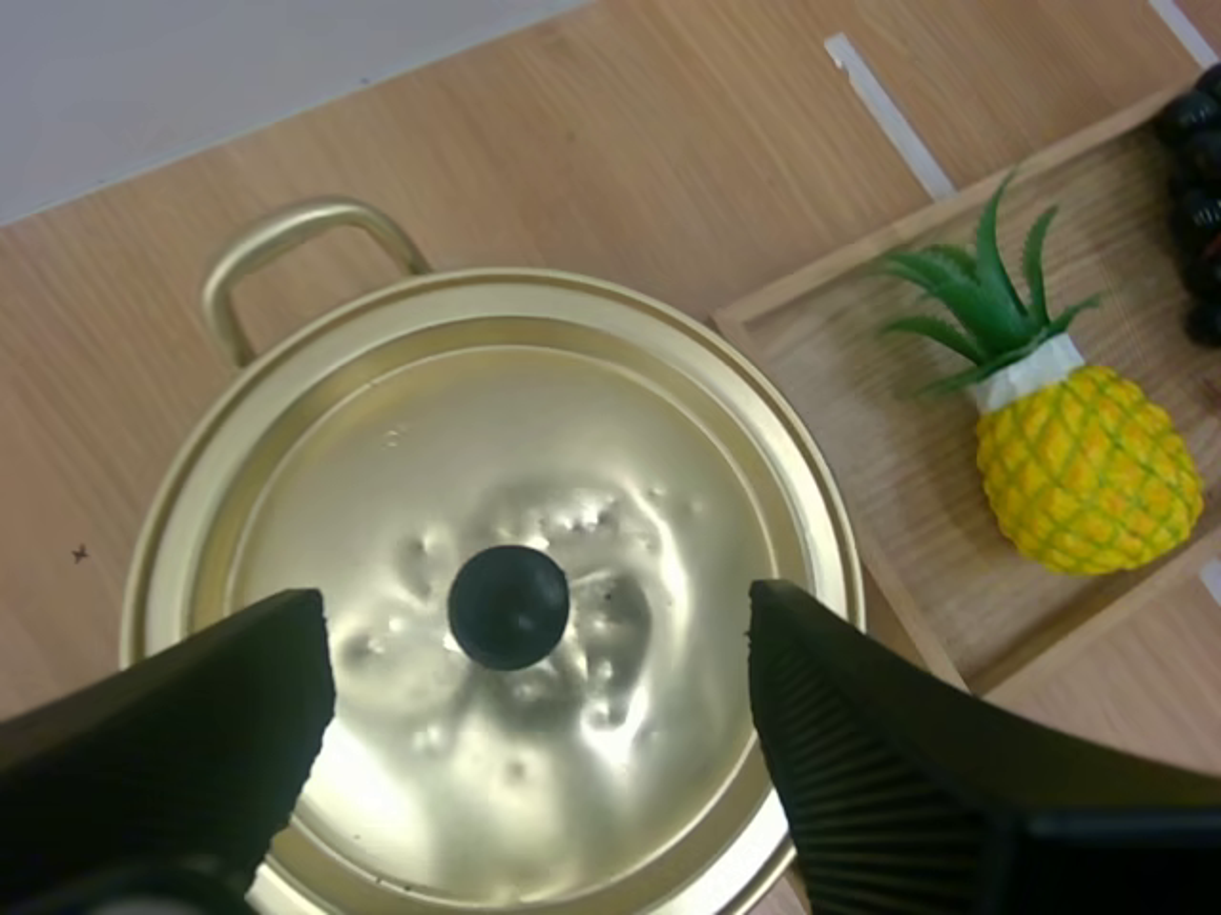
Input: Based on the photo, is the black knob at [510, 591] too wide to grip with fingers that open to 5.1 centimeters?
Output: no
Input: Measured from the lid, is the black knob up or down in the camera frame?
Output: down
